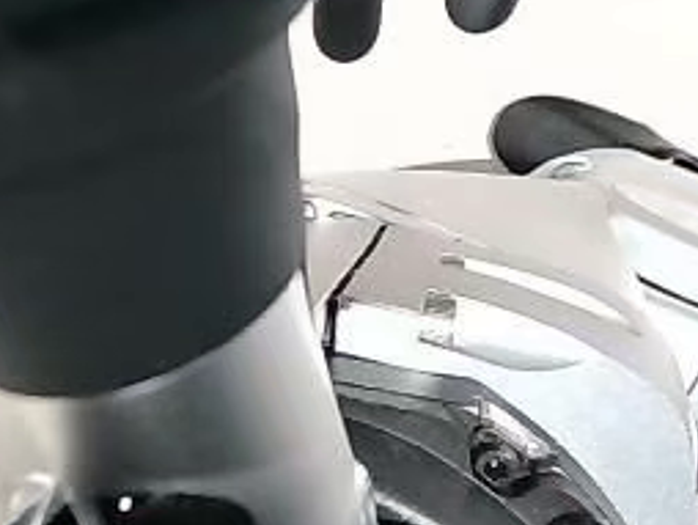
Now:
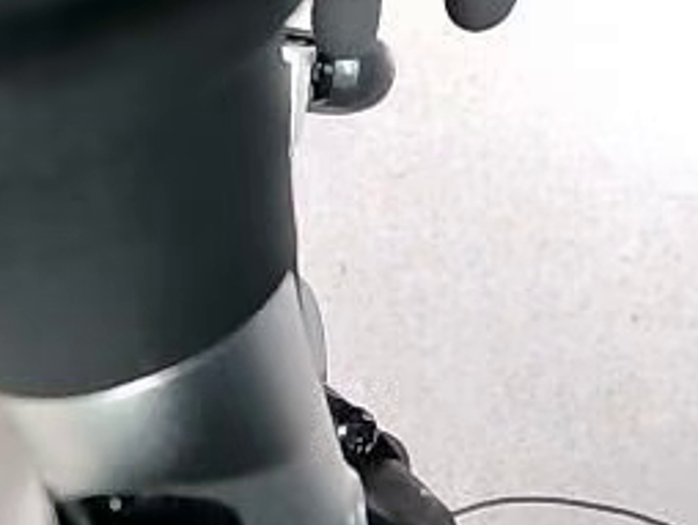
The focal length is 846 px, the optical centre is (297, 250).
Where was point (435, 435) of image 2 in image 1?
out of view
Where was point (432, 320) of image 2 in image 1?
out of view
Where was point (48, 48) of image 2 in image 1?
on the gripper
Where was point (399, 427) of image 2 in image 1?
out of view
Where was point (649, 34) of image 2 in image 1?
out of view
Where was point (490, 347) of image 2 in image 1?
out of view
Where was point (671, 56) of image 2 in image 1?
out of view
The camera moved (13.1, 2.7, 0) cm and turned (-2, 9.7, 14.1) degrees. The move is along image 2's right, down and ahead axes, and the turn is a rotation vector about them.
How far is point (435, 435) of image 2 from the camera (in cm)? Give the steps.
Match in image 1: out of view, so can't triangulate
Estimated depth ≈ 70.9 cm
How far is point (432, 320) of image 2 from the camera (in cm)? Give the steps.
Match in image 1: out of view, so can't triangulate
Estimated depth ≈ 69.3 cm
